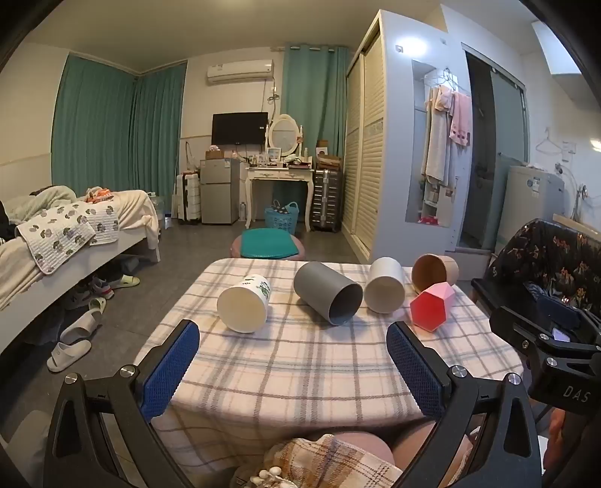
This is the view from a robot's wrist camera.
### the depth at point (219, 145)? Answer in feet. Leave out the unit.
9

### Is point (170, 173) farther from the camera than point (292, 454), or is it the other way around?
point (170, 173)

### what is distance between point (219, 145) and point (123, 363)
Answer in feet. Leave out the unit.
9

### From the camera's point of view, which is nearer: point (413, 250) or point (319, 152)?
point (413, 250)

